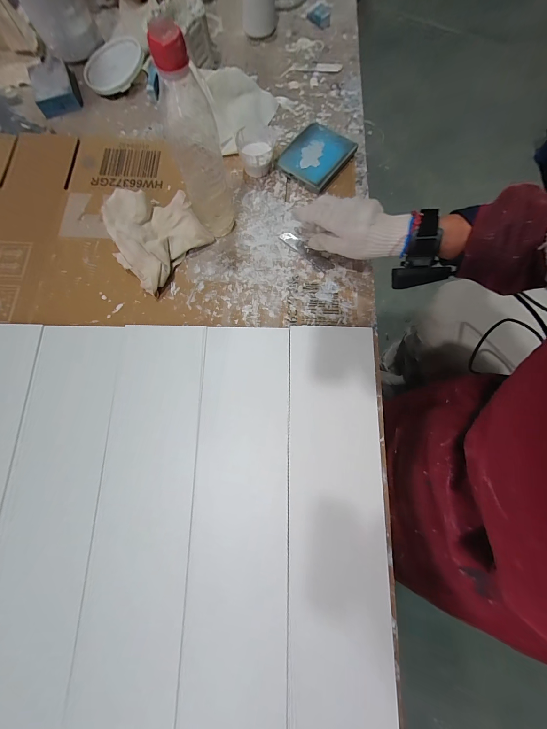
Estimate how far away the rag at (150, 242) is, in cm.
42.4
